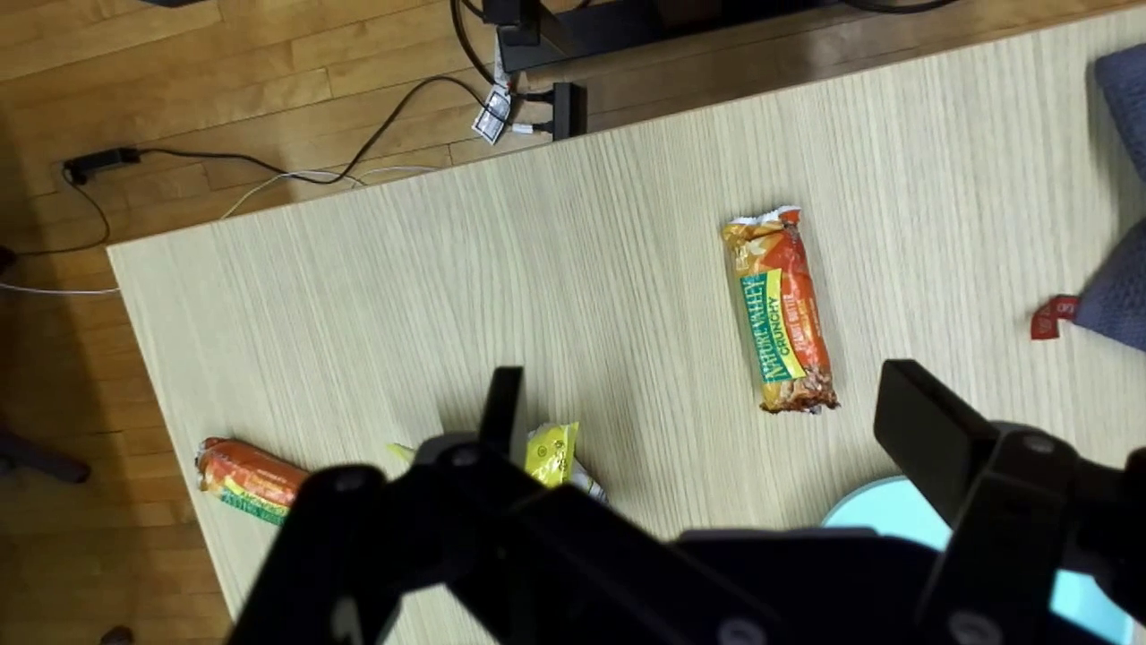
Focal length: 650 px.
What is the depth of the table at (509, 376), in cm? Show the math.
Actual size ≈ 65.5 cm
Endpoints: (177, 453), (1111, 238)
Apparent size = √((1111 - 177)² + (453 - 238)²) = 958 px
Depth = focal length × actual size / apparent size = 650 × 65.5 / 958 = 44.4 cm
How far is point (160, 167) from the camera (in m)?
1.278
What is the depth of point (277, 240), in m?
0.464
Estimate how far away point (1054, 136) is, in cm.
35.8
